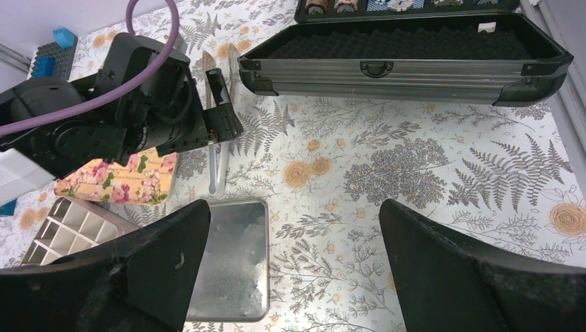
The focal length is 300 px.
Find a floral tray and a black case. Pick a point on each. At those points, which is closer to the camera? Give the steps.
Floral tray: pixel (137, 183), depth ≈ 57.8 cm
Black case: pixel (418, 36), depth ≈ 43.1 cm
Depths: 43.1 < 57.8
Answer: black case
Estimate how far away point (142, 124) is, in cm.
31.3
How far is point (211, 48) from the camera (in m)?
0.628
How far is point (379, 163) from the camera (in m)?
0.458
